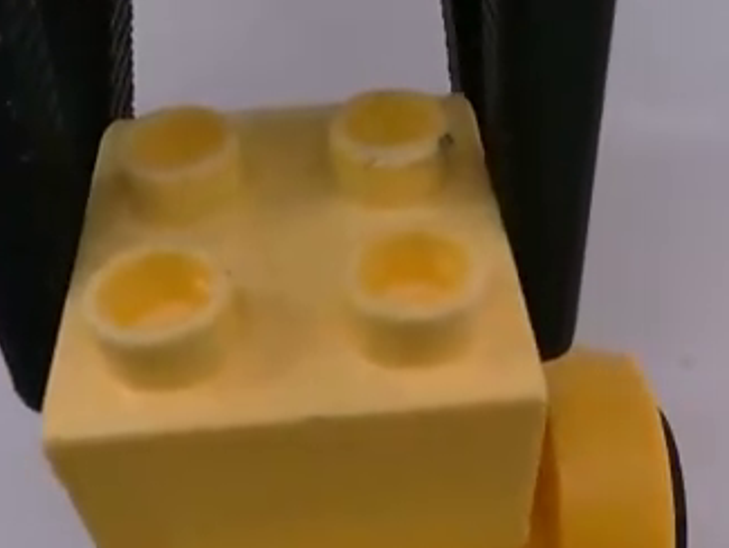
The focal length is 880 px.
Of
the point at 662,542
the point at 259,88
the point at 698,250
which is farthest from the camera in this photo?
the point at 259,88

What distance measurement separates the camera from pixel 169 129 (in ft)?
0.25

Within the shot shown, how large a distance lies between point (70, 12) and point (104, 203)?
25 millimetres

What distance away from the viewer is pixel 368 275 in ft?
0.21

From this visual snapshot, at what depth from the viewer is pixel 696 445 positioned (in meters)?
0.12

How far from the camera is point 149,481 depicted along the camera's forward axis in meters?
0.06

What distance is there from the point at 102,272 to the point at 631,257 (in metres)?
0.11

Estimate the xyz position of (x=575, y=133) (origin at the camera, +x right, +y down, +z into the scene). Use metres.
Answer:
(0.016, -0.010, 0.067)

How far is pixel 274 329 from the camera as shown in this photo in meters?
0.06

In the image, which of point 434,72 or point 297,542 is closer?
point 297,542

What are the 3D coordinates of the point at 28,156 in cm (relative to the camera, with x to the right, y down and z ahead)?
(-2.3, -0.8, 6.4)

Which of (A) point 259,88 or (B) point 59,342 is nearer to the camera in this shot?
(B) point 59,342

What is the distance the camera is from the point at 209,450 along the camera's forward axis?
60 mm

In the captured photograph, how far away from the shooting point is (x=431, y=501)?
0.07m

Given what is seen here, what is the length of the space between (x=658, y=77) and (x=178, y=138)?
5.45 inches

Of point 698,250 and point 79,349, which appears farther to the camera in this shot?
point 698,250

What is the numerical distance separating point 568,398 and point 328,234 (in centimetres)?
3.2

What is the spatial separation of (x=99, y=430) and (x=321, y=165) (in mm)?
29

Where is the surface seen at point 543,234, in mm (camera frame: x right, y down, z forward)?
(14, -3, 70)

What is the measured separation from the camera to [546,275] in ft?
0.23

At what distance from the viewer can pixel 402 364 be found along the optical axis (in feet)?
0.20

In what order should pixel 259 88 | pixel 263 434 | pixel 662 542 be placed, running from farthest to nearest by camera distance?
pixel 259 88, pixel 662 542, pixel 263 434

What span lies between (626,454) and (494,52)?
4.0 centimetres
